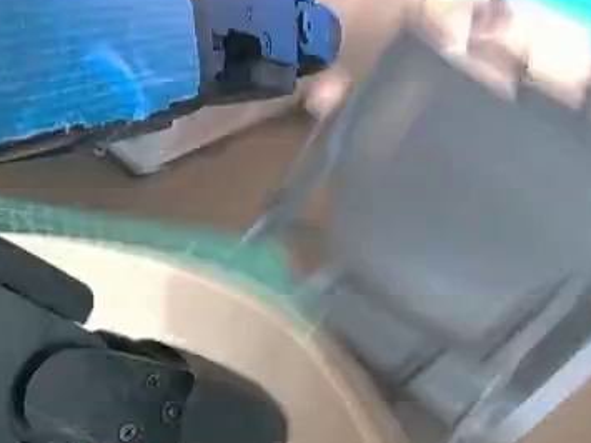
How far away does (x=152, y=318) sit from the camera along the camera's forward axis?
29.6 centimetres

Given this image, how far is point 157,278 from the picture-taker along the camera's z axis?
294 millimetres

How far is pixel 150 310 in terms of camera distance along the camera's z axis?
295 millimetres

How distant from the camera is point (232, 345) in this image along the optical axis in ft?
0.99

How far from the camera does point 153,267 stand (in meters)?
0.29
